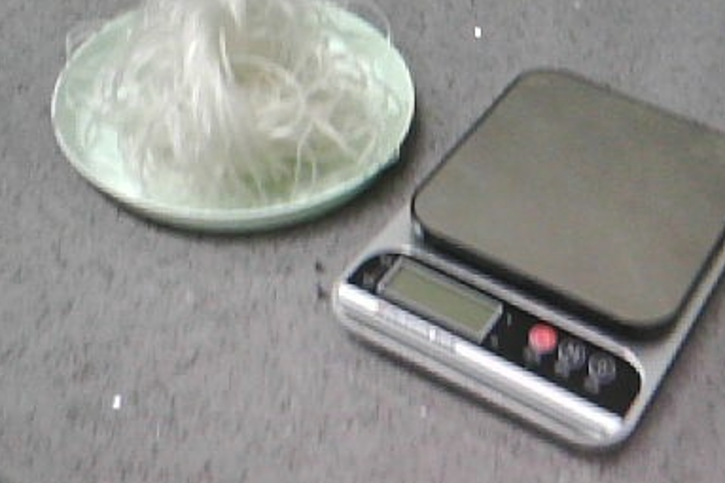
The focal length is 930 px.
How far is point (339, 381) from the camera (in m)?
0.41
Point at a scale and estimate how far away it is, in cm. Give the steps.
Pixel: (549, 266)
Edges: (432, 173), (693, 319)
Apparent span = √((693 − 432)² + (319 − 173)²) = 299 px
Actual span ≈ 13.9 cm
Distance = focal length × actual span ÷ apparent span = 930 × 13.9 ÷ 299 = 43.2 cm
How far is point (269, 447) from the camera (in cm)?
39.0
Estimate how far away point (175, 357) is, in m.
0.41
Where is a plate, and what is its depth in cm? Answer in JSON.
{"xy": [91, 146], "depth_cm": 46.6}
